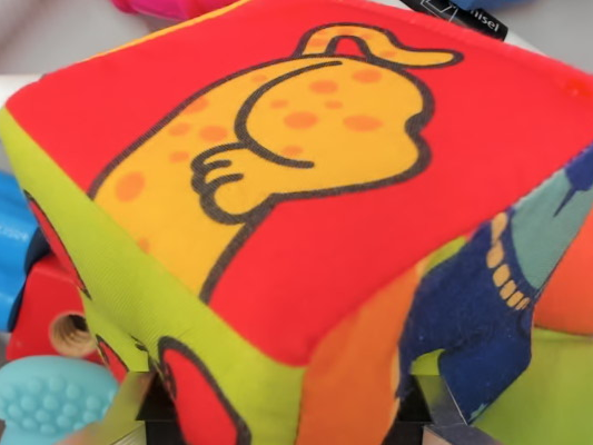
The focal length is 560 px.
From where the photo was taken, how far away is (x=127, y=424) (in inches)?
3.25

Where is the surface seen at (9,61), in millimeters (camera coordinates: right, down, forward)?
(-84, -47, 167)

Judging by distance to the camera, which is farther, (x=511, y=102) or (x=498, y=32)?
(x=498, y=32)

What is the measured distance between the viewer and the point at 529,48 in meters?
0.151

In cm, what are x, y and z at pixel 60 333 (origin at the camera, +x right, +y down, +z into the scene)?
(-6.4, 3.0, 15.3)

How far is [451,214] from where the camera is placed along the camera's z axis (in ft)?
0.210

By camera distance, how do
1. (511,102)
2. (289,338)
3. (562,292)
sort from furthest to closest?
1. (562,292)
2. (511,102)
3. (289,338)

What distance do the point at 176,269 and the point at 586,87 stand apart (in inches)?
2.64

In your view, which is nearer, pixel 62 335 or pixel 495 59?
pixel 495 59

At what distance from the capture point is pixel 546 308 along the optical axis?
13.0cm

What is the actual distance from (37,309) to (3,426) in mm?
68

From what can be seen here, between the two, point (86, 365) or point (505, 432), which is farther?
point (86, 365)

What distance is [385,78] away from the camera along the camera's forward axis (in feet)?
0.275

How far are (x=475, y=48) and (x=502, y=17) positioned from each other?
0.076 metres

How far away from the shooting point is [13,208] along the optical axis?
0.151m

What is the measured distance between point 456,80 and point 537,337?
0.086 m

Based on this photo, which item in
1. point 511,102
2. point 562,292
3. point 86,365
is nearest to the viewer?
point 511,102

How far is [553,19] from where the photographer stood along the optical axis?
0.158 m

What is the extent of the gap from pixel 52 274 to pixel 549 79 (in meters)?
0.124

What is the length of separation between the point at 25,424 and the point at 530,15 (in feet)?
0.568

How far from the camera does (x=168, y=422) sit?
0.278ft

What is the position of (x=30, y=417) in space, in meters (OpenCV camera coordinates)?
(-0.069, 0.051, 0.145)

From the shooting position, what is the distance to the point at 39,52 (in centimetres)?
16.7
